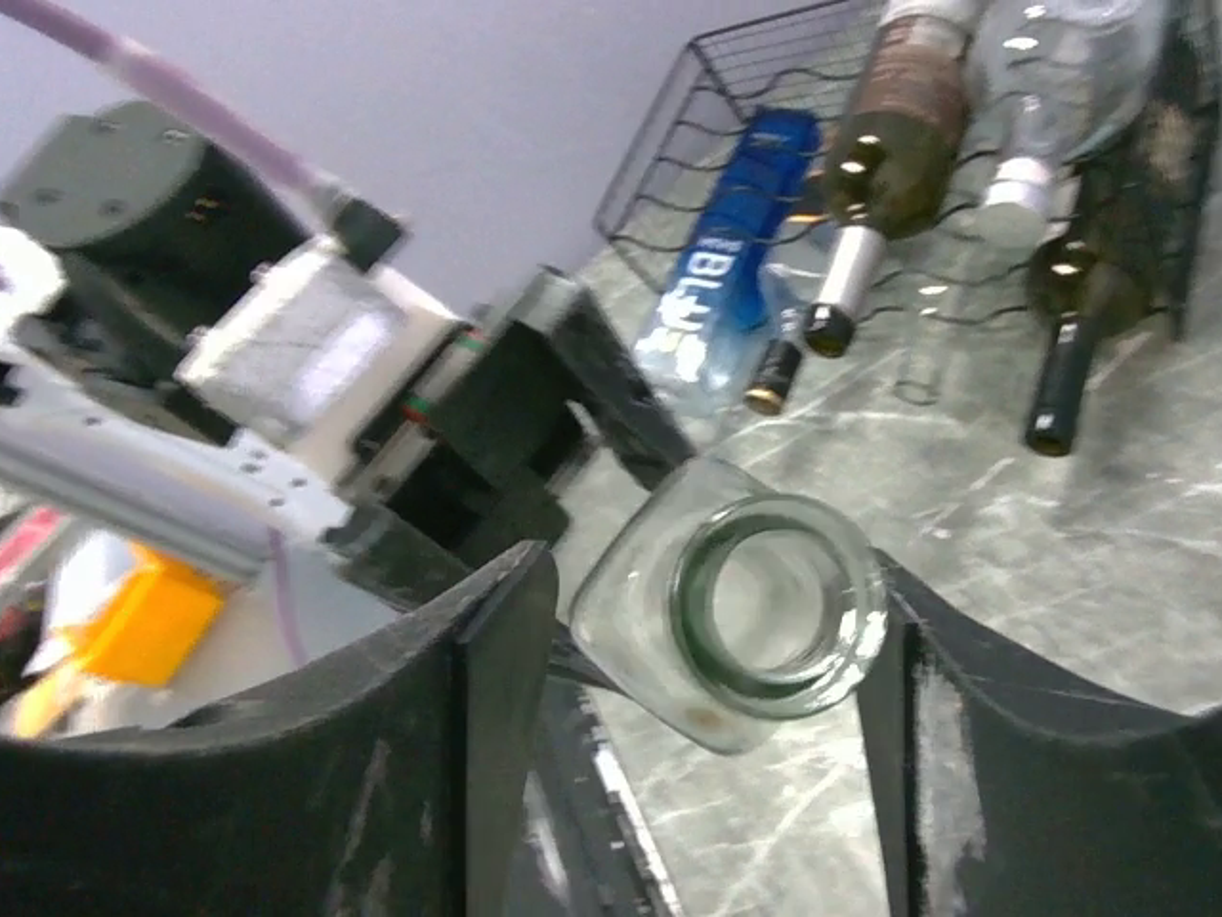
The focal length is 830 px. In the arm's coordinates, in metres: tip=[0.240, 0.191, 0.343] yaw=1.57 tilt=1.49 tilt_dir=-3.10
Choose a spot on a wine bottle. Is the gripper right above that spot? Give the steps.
Wine bottle: pixel (1072, 48)
Spot straight below the gripper: (1060, 851)
Error right in the picture ≈ 0.109 m
Error up in the picture ≈ 0.326 m
Picture right, in the arm's axes = (cos(yaw), sin(yaw)) = (cos(1.57), sin(1.57)) = (0.001, 1.000)
Picture up, in the arm's axes = (-sin(yaw), cos(yaw)) = (-1.000, 0.001)
Move = error right · picture right + error up · picture up = 0.109 · (0.001, 1.000) + 0.326 · (-1.000, 0.001) = (-0.326, 0.109) m
Target = tip + move = (0.240, 0.191) + (-0.326, 0.109) = (-0.086, 0.300) m
Length of the move = √((-0.326)² + 0.109²) = 0.344 m
Lined up (within 0.02 m)? 0.344 ≥ 0.02, so no
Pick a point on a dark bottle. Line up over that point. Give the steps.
Dark bottle: pixel (1087, 281)
Spot straight below the gripper: (1060, 851)
Error right in the picture ≈ 0.086 m
Error up in the picture ≈ 0.275 m
Picture right, in the arm's axes = (cos(yaw), sin(yaw)) = (cos(1.57), sin(1.57)) = (0.001, 1.000)
Picture up, in the arm's axes = (-sin(yaw), cos(yaw)) = (-1.000, 0.001)
Move = error right · picture right + error up · picture up = 0.086 · (0.001, 1.000) + 0.275 · (-1.000, 0.001) = (-0.275, 0.086) m
Target = tip + move = (0.240, 0.191) + (-0.275, 0.086) = (-0.035, 0.277) m
Length of the move = √((-0.275)² + 0.086²) = 0.288 m
Lined up already (within 0.02 m)? 0.288 ≥ 0.02, so no
